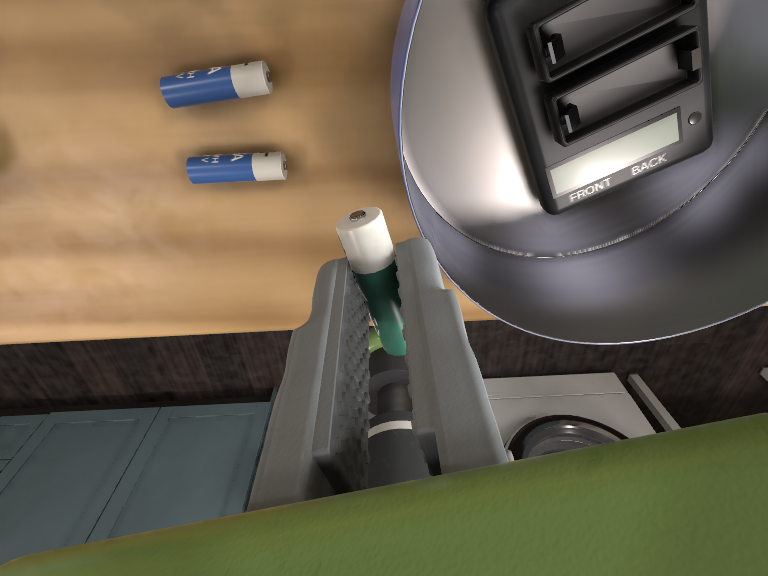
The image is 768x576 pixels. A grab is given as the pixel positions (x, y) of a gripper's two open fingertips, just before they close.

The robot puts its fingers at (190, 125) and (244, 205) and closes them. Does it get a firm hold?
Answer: Yes

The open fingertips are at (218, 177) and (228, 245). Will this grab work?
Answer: No

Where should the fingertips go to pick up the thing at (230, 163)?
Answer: [[232, 129], [249, 197]]

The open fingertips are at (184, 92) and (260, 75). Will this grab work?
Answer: No

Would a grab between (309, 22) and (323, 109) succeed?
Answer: No

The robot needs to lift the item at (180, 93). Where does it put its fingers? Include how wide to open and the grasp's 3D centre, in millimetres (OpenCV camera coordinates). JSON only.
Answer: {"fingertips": [[206, 39], [234, 123]], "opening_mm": 37, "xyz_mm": [-79, -99, 196]}

